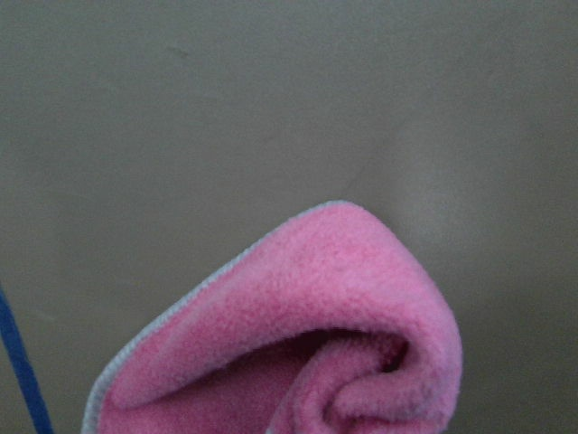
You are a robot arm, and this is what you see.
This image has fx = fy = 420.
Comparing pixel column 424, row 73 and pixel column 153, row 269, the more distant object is pixel column 153, row 269.
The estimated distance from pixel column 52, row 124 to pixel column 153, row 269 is 0.072m.
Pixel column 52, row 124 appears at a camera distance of 0.169m.
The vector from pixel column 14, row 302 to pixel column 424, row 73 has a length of 0.203m.
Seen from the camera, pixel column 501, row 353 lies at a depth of 0.187m.
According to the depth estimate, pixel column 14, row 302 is 0.191m from the camera.
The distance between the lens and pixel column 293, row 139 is 0.167m.
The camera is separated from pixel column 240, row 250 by 0.180m.
